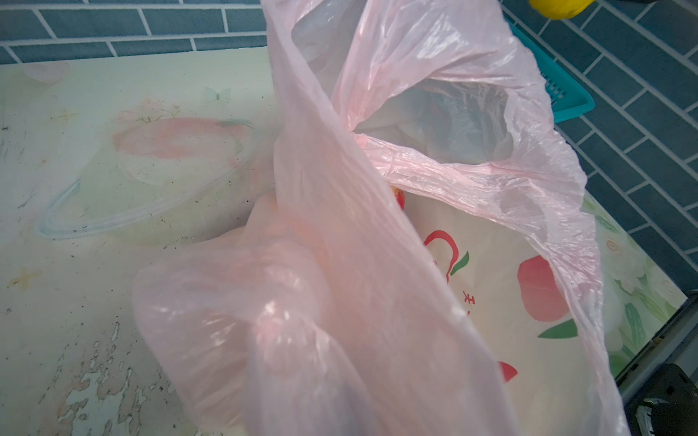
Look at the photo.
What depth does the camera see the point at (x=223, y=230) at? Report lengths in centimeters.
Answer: around 30.2 cm
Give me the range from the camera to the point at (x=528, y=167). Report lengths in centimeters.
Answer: around 13.5 cm
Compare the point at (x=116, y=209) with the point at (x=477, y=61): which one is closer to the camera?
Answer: the point at (x=477, y=61)
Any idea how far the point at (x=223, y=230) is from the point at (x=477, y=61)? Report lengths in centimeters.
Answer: around 28.9 cm
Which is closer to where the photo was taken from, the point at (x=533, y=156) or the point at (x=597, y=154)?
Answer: the point at (x=533, y=156)
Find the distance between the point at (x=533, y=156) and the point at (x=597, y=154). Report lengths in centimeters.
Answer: around 57.4 cm
